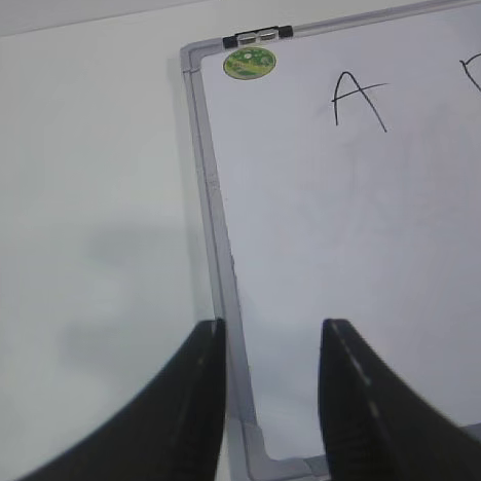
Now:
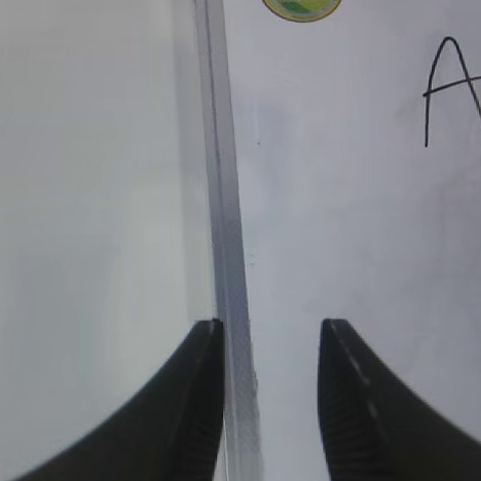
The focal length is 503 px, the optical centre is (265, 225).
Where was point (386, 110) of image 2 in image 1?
[311, 109]
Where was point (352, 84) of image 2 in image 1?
[288, 99]
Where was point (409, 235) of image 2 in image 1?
[334, 166]
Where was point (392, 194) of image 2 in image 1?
[319, 147]
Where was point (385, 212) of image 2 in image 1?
[317, 156]
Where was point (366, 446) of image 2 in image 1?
on the gripper
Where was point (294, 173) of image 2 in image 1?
[257, 143]
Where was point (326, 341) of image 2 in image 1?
on the gripper
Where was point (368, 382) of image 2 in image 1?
on the gripper
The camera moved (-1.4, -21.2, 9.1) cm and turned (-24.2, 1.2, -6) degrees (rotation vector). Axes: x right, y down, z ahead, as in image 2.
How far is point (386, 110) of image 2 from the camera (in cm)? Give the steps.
In image 1: (311, 109)
Lens distortion: small
Corrected for the turn = (311, 109) rotated by (24.2, -1.2, 6) degrees = (337, -149)
Disparity in y = -149 − 110 = -259 px
Pixels from centre = -149 − 225 = -374 px
Depth = (focal length × move down − pixels from centre × move ahead) ÷ disparity = (503 × (-21.2) − (-374) × 9.1) ÷ (-259) = (-10663.6 − (-3403.4)) ÷ (-259) = -7260.2 ÷ (-259) = 28.0 cm
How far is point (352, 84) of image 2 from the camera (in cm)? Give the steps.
In image 1: (288, 99)
Lens distortion: small
Corrected for the turn = (288, 99) rotated by (24.2, -1.2, 6) degrees = (311, -167)
Disparity in y = -167 − 84 = -251 px
Pixels from centre = -167 − 225 = -392 px
Depth = (focal length × move down − pixels from centre × move ahead) ÷ disparity = (503 × (-21.2) − (-392) × 9.1) ÷ (-251) = (-10663.6 − (-3567.2)) ÷ (-251) = -7096.4 ÷ (-251) = 28.3 cm
